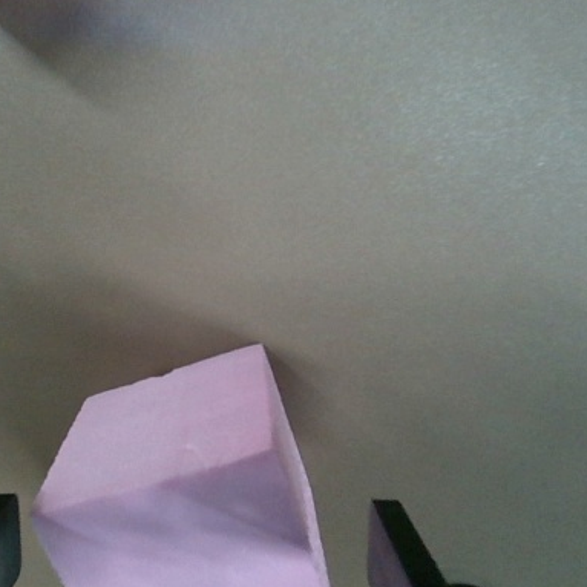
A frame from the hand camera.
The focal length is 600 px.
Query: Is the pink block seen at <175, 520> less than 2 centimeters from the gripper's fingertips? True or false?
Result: false
